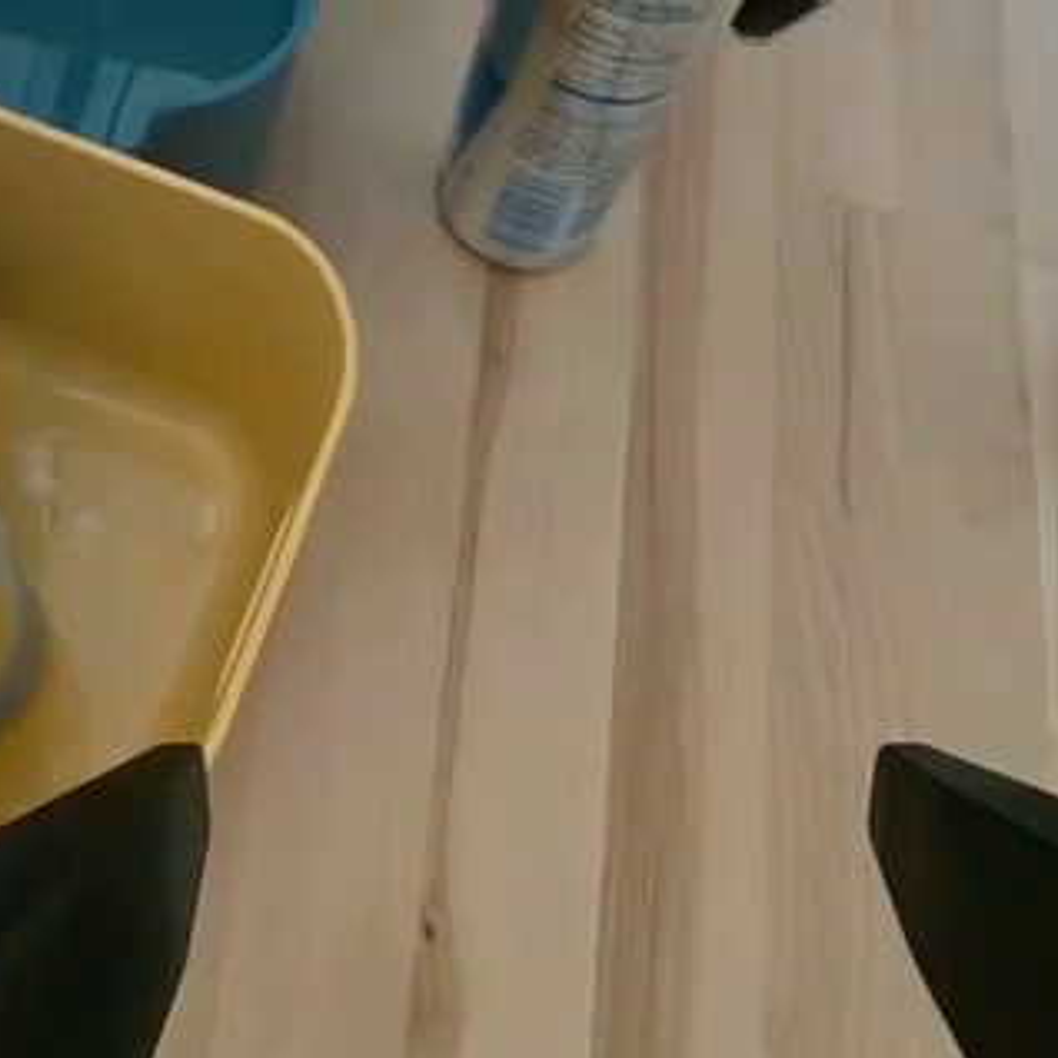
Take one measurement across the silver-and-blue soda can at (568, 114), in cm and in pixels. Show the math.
Real span ≈ 5.1 cm
Edge pixels: (471, 67), (644, 151)
Span in pixels = √((644 − 471)² + (151 − 67)²) = 192 px
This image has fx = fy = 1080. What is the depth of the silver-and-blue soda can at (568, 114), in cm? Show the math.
Depth = focal length × real span / span in pixels = 1080 × 5.1 / 192 = 28.7 cm
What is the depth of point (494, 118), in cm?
28.7
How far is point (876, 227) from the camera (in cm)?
36.3
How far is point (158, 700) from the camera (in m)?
0.269
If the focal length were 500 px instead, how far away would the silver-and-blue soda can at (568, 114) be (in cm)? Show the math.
Depth = focal length × real span / span in pixels = 500 × 5.1 / 192 = 13.3 cm
